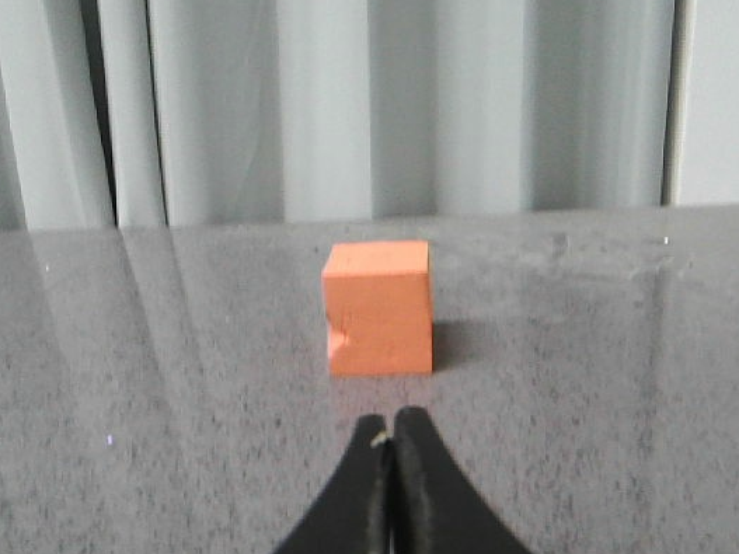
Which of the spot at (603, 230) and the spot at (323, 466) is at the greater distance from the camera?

the spot at (603, 230)

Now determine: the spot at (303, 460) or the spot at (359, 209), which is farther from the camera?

The spot at (359, 209), by depth.

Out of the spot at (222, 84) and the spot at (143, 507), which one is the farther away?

The spot at (222, 84) is the more distant one.

